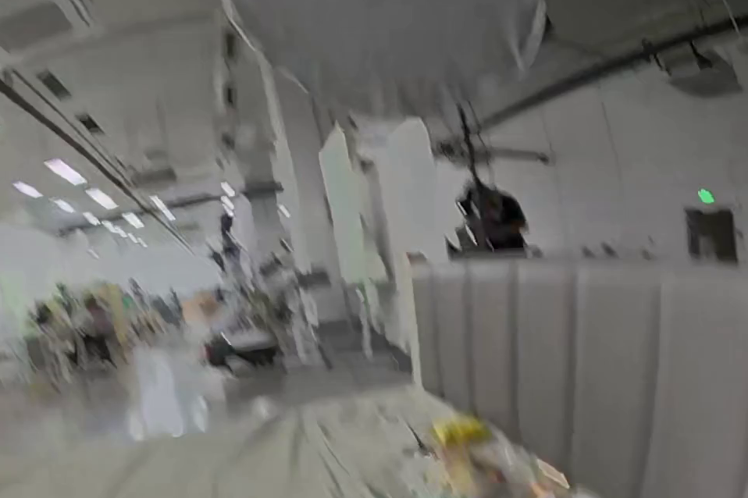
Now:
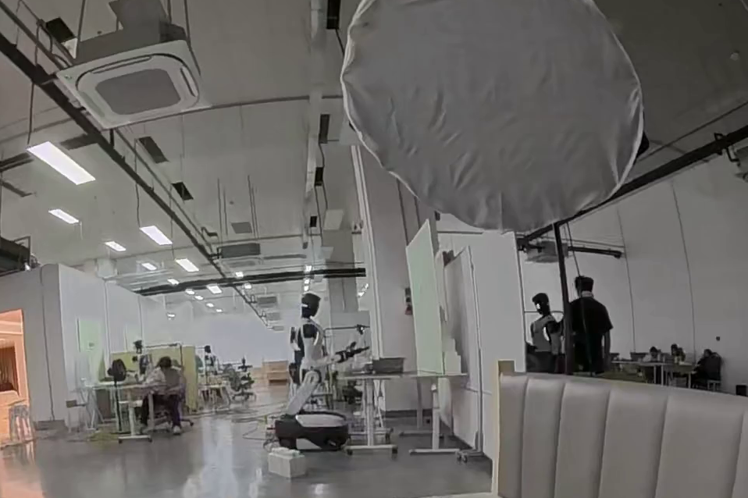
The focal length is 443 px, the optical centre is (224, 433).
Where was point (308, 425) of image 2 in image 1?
[238, 344]
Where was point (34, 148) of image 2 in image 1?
out of view
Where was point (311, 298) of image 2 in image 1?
[228, 216]
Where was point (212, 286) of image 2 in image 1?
[131, 218]
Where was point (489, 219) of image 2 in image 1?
[386, 110]
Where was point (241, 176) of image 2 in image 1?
[150, 103]
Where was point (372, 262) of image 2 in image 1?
[291, 179]
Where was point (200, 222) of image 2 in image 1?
[111, 153]
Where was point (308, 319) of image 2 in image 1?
[227, 238]
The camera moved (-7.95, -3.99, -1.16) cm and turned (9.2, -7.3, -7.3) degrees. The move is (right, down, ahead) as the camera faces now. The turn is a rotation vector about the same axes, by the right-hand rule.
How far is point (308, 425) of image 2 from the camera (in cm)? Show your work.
Same point in image 1: (238, 344)
Lens distortion: small
Without the rotation = (238, 344) rotated by (-9.2, 7.3, 7.3) degrees = (301, 422)
Parallax in x = 301 − 308 = -7 px, too small to triangulate
Estimated depth ≈ 416.9 cm
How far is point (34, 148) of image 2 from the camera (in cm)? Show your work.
Same point in image 1: out of view, so can't triangulate
Estimated depth ≈ 373.6 cm
